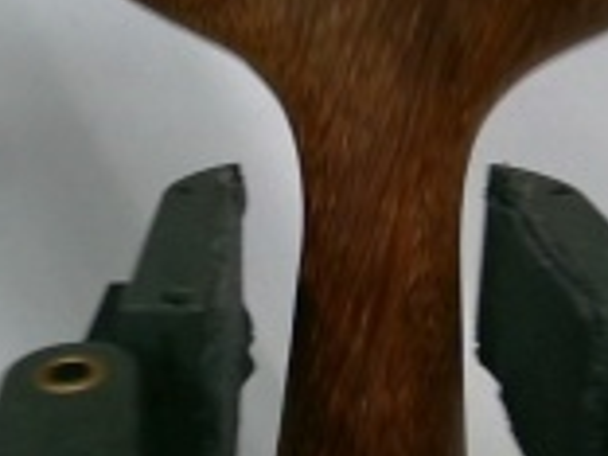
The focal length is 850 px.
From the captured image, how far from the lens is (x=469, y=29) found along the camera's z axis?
0.083 m

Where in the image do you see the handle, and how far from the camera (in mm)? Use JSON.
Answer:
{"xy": [376, 360], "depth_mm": 87}

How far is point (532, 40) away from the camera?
84 millimetres

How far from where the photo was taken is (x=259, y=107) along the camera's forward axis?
216mm

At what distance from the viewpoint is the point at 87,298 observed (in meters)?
0.179

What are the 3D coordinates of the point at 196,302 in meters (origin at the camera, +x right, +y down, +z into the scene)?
(-0.010, 0.007, 0.076)

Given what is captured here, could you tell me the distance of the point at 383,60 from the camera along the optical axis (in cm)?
8.4

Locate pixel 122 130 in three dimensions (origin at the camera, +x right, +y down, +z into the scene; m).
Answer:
(-0.045, -0.024, 0.208)

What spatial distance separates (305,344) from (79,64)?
15.5 cm

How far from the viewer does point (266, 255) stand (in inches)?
7.43

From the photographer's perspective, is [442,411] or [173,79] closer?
[442,411]

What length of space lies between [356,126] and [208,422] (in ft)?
0.106

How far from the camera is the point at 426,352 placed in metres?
0.087

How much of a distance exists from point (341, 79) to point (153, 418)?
0.037 metres

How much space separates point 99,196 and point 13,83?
0.046 meters

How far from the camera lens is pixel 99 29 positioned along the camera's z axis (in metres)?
0.230

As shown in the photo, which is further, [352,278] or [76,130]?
[76,130]

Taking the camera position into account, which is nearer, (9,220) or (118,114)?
(9,220)
